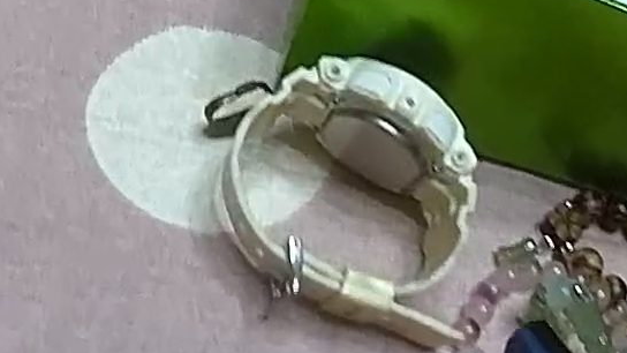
Is the green box at (595, 60) closer to the image's right edge than to its left edge?
[A] yes
[B] no

A

If the image were rotated by four quarter turns, would the green box at (595, 60) sit on the right or left?
[A] left
[B] right

B

